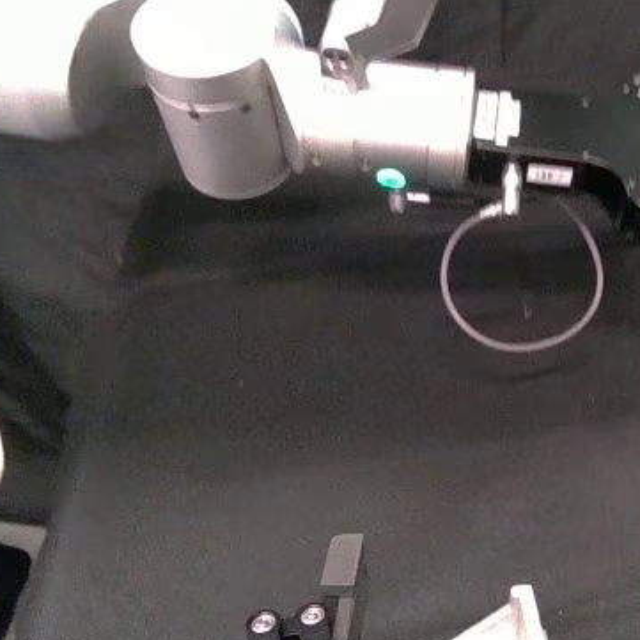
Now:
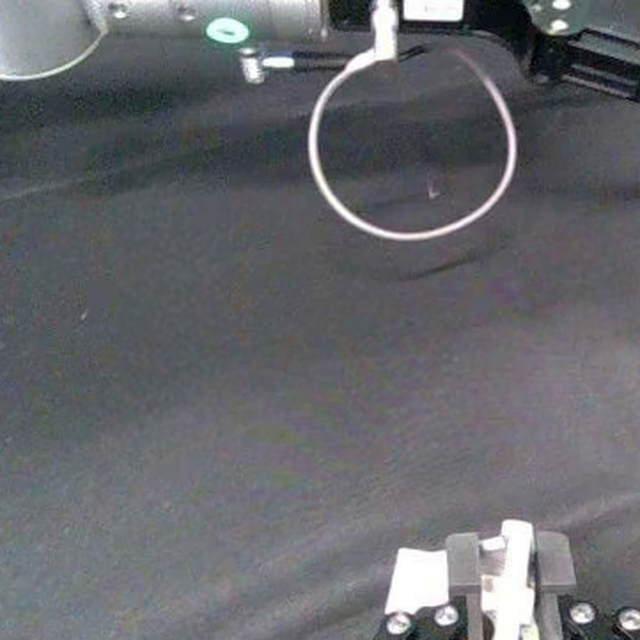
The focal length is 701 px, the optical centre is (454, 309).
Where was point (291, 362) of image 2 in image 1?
[404, 439]
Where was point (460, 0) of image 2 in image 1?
[570, 170]
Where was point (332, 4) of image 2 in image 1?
[473, 167]
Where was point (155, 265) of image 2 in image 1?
[297, 347]
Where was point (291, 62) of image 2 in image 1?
[427, 198]
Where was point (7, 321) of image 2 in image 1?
[181, 380]
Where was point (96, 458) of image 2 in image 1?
[248, 497]
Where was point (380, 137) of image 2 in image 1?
[484, 259]
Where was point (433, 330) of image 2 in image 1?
[521, 426]
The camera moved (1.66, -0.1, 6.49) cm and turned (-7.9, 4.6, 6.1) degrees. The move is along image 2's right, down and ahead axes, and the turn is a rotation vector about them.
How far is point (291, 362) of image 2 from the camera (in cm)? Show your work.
In image 1: (404, 439)
Lens distortion: small
With the camera's turn undone = (404, 439) rotated by (7.9, -4.6, -6.1) degrees = (357, 349)
Parallax in x = 357 - 291 = 66 px
Pixels from centre = 357 - 454 = -97 px
Depth = (focal length * move right - pixels from centre * move ahead) / parallax = (701 * 1.66 - (-97) * 6.49) / 66 = (1163.66 - (-629.53)) / 66 = 1793.19 / 66 = 27.2 cm
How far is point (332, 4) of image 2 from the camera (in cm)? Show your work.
In image 1: (473, 167)
Lens distortion: small
With the camera's turn undone = (473, 167) rotated by (7.9, -4.6, -6.1) degrees = (395, 64)
Parallax in x = 395 - 332 = 63 px
Pixels from centre = 395 - 454 = -59 px
Depth = (focal length * move right - pixels from centre * move ahead) / parallax = (701 * 1.66 - (-59) * 6.49) / 63 = (1163.66 - (-382.91)) / 63 = 1546.57 / 63 = 24.5 cm
